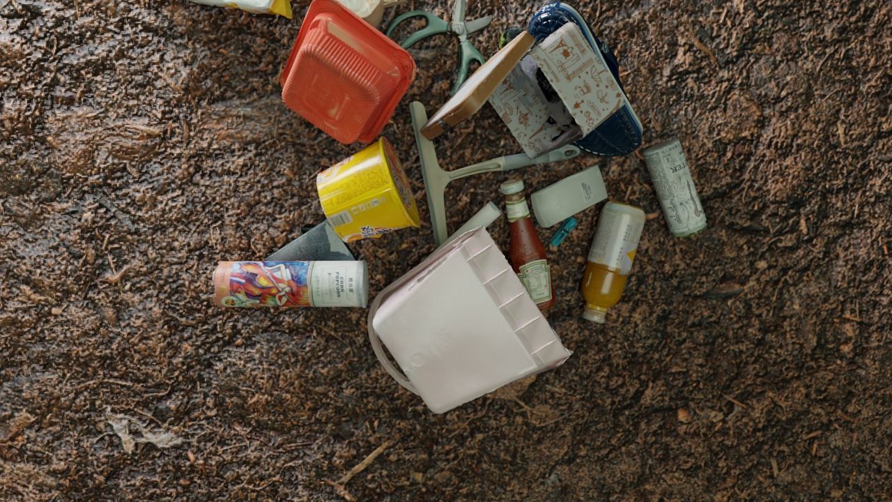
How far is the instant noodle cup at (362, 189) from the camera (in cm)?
91.9
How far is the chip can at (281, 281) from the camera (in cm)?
93.4
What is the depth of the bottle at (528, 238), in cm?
97.8
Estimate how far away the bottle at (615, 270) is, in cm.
100.1
